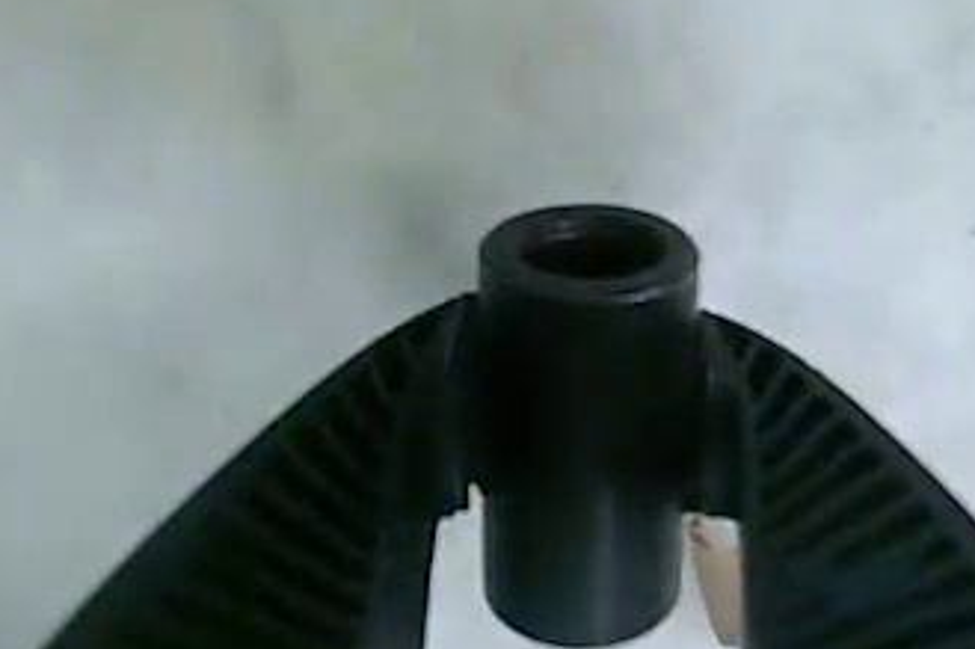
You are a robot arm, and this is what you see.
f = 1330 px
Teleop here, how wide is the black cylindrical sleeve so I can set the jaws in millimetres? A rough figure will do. 20
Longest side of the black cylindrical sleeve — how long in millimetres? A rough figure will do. 42
